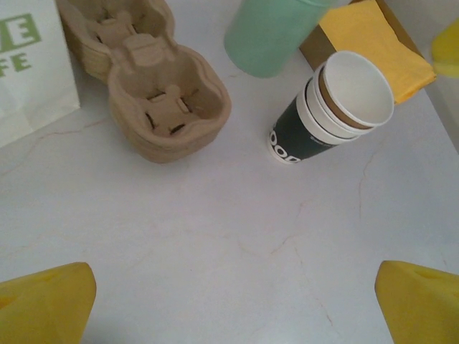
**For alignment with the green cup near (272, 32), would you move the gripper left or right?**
right

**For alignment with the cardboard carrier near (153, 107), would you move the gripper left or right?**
left

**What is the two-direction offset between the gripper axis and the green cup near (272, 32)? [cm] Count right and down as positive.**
(5.1, -7.7)

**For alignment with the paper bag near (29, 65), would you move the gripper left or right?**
left

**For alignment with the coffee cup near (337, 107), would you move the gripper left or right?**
right

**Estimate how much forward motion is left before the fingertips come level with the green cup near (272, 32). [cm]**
33.2

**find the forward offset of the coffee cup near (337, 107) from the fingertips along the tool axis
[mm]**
200

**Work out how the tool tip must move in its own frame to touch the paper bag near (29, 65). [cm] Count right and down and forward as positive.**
(-16.1, -5.2, 16.4)

